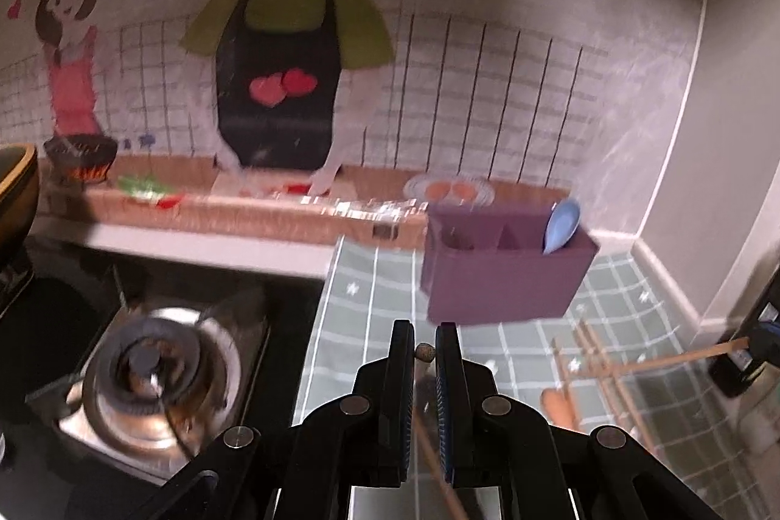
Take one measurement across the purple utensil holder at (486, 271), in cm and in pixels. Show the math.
True size ≈ 13.5 cm
Edge pixels: (509, 321), (510, 205)
Size in the image = √((510 - 509)² + (321 - 205)²) = 116 px
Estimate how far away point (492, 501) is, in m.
0.239
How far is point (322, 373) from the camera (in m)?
0.325
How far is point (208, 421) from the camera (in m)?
0.254
